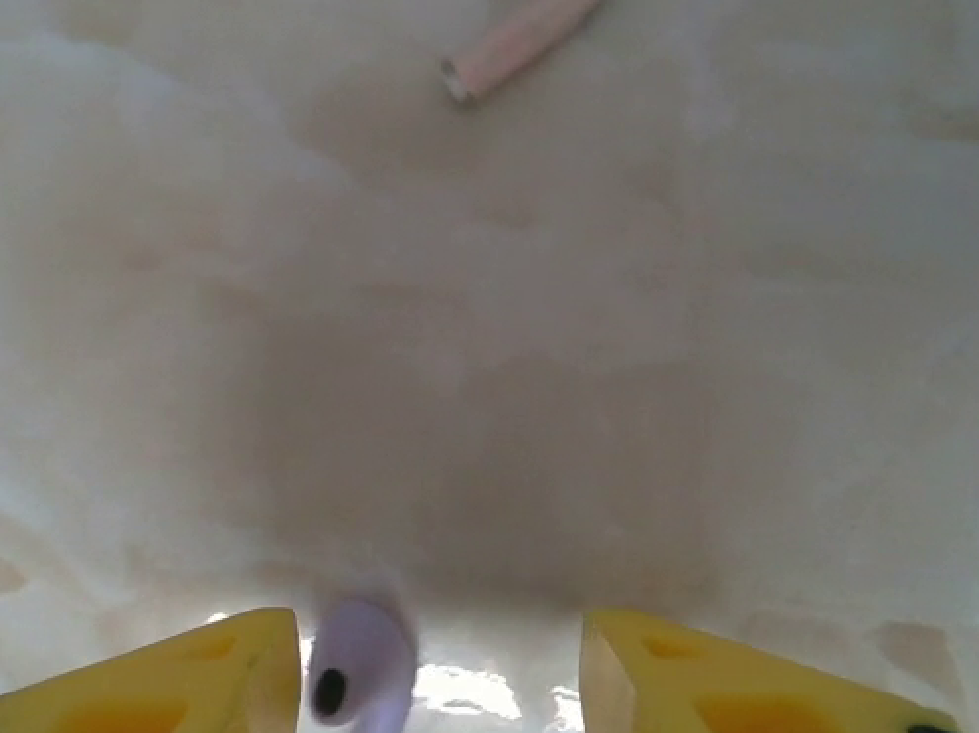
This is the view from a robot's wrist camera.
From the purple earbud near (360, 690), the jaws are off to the right as seen in the photo.
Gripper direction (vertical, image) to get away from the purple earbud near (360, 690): up.
